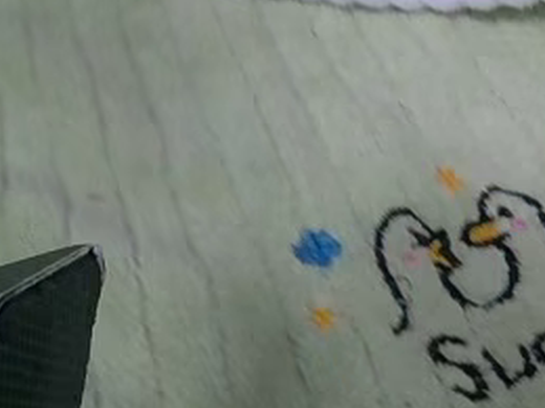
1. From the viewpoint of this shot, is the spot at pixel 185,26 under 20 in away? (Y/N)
Y
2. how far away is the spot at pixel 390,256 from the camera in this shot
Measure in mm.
168 mm
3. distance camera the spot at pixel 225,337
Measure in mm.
155 mm
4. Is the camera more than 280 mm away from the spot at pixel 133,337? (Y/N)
N
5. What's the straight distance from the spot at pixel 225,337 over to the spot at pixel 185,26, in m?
0.099 m
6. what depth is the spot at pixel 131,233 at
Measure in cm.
17.3 cm
